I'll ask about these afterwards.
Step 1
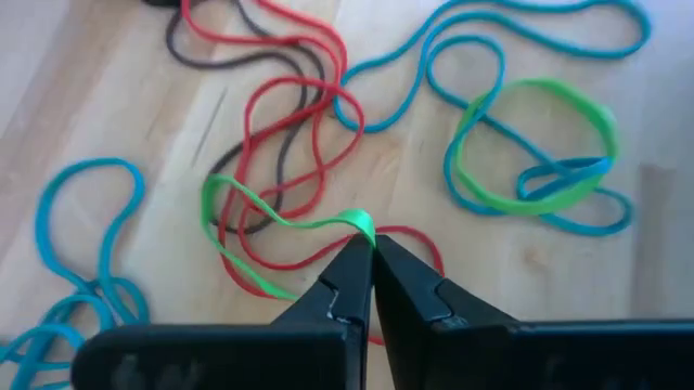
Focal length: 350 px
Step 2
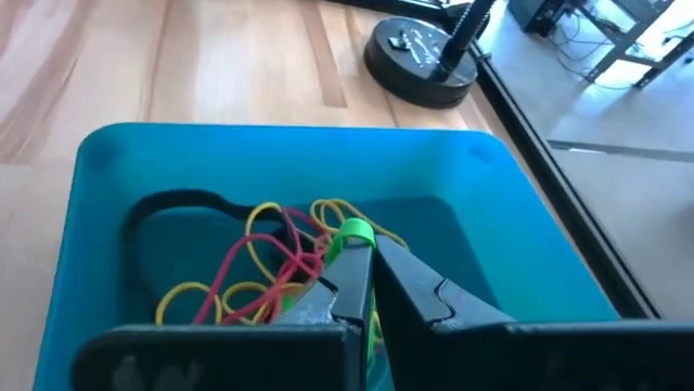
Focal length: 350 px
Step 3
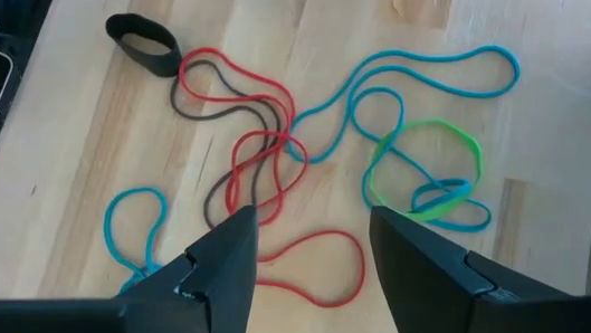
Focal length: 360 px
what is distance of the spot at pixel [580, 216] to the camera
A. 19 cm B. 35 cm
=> A.
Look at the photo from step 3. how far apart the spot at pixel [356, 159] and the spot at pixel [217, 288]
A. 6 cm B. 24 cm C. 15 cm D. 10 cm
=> C.
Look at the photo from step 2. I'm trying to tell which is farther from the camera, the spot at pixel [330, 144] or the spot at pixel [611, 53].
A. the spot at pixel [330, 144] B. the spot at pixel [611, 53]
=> B.
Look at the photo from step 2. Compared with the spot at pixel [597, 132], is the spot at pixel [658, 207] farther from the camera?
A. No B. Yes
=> A.
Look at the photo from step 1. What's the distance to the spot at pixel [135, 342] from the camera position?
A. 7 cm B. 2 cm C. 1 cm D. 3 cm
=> D.
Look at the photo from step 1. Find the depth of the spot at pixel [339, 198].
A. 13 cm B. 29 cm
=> A.
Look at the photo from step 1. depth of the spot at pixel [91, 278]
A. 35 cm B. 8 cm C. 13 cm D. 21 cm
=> C.
